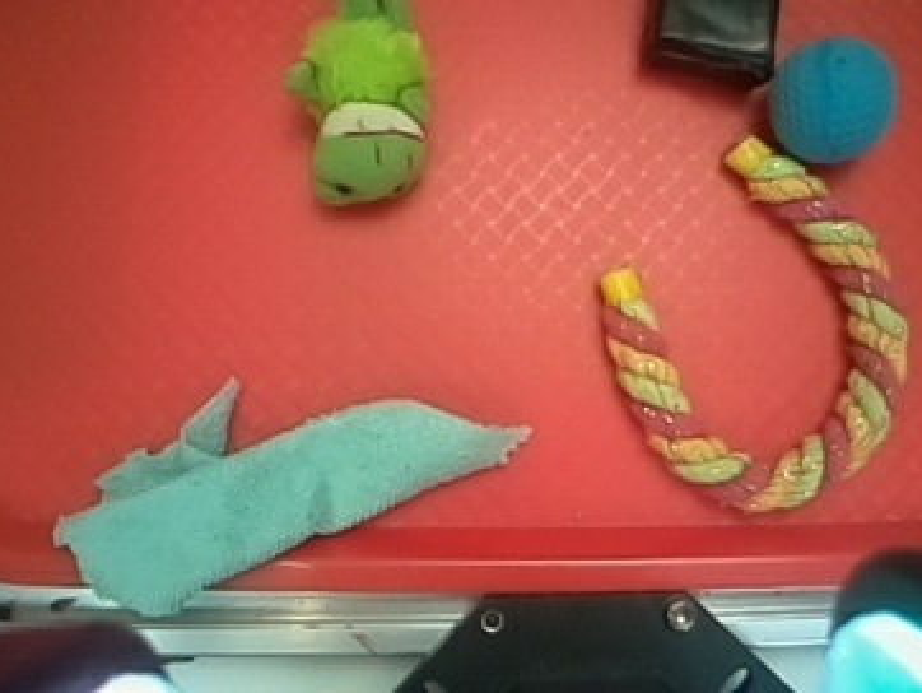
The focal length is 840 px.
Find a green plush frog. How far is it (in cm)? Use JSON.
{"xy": [362, 121], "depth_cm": 26.8}
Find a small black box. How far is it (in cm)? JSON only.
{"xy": [714, 1], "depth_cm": 27.9}
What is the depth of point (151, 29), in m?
0.295
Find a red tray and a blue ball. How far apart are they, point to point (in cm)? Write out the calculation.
Red tray: at (105, 406), depth: about 28.5 cm
Blue ball: at (834, 98), depth: about 26.6 cm
Offset in the image plane: about 26.2 cm
Depth offset = 28.5 - 26.6 = 1.9 cm
Total distance = sqrt(offset in the image plane^2 + depth offset^2) = sqrt(26.2^2 + 1.9^2) = 26.3 cm
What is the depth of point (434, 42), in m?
0.299
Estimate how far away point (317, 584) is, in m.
0.272
